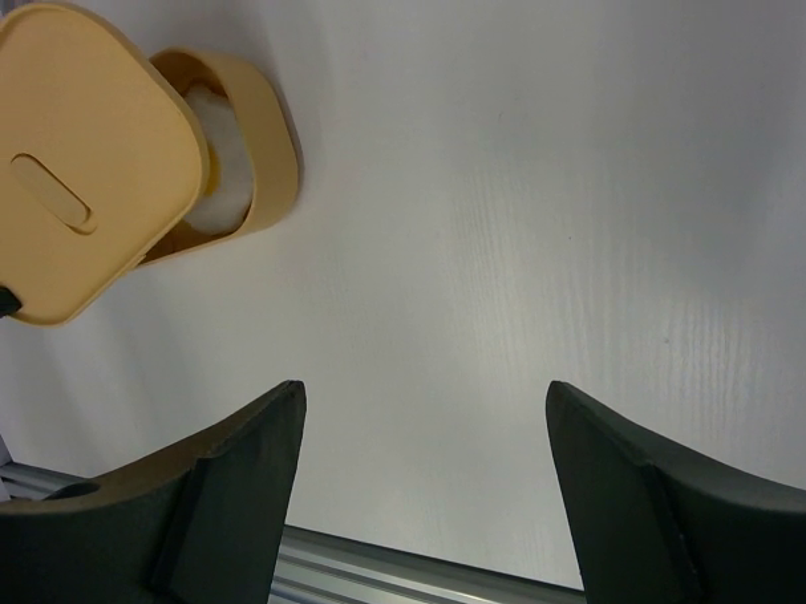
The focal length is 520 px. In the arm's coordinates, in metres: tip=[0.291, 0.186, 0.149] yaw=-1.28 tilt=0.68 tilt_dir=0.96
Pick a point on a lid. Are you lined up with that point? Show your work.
Lid: pixel (104, 159)
Where the gripper would land if lowered vertically: (548, 277)
Gap right in the image: about -0.194 m
Gap up in the image: about 0.060 m
Image right, in the arm's axes = (cos(yaw), sin(yaw)) = (cos(-1.28), sin(-1.28)) = (0.287, -0.958)
Image up, in the arm's axes = (-sin(yaw), cos(yaw)) = (0.958, 0.287)
Move = gap right * image right + gap up * image up = -0.194 * (0.287, -0.958) + 0.060 * (0.958, 0.287) = (0.002, 0.203) m
Target = tip + move = (0.291, 0.186) + (0.002, 0.203) = (0.293, 0.389) m
Length of the move = sqrt(0.002^2 + 0.203^2) = 0.203 m
Lined up (within 0.02 m)? 0.203 >= 0.02, so no
